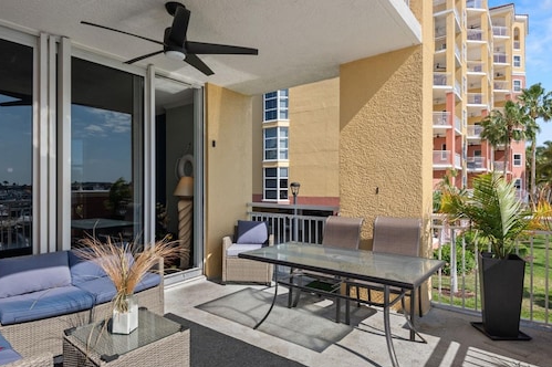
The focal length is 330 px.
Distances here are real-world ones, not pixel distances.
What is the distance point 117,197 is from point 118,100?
4.07ft

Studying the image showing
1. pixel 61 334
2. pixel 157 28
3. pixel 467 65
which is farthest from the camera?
pixel 467 65

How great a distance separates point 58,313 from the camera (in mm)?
2634

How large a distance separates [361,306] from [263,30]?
3.25m

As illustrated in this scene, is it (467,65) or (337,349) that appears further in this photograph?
(467,65)

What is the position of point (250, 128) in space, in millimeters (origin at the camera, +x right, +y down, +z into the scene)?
(-456, -977, 5911)

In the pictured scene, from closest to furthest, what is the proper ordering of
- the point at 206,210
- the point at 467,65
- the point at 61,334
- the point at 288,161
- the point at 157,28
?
1. the point at 61,334
2. the point at 157,28
3. the point at 206,210
4. the point at 288,161
5. the point at 467,65

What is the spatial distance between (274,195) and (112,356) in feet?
54.8

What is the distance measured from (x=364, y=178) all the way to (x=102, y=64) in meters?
3.48

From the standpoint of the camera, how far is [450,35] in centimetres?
2048

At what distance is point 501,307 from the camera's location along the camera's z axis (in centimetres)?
308

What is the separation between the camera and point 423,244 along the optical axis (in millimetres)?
3743

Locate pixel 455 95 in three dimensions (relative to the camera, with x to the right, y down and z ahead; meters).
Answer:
(11.22, -5.52, 21.05)

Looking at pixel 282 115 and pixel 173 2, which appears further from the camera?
pixel 282 115

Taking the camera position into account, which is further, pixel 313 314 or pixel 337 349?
pixel 313 314

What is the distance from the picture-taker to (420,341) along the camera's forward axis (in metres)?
3.03

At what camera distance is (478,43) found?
82.9 ft

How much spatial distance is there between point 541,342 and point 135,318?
11.3ft

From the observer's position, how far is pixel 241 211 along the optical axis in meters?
5.72

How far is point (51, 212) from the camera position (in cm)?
346

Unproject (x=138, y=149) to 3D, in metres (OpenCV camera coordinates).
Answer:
(-1.81, -0.45, 4.36)

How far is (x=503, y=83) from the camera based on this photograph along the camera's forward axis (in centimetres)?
3036

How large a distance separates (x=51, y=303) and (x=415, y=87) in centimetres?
410
